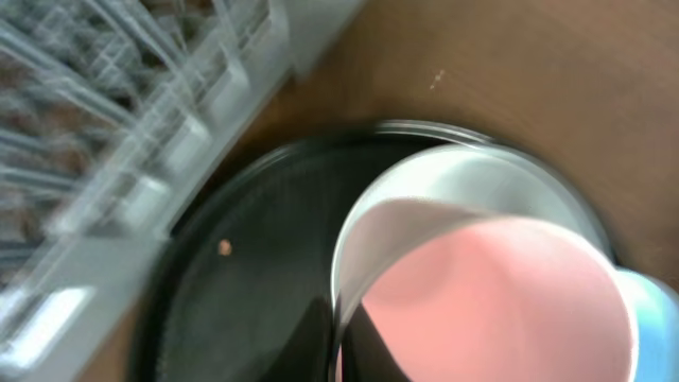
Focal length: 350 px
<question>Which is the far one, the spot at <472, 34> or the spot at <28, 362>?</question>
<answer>The spot at <472, 34></answer>
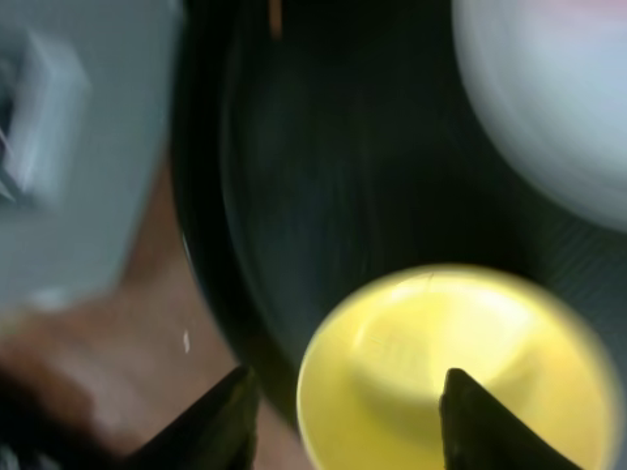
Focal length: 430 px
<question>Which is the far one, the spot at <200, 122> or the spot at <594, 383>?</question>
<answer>The spot at <200, 122></answer>
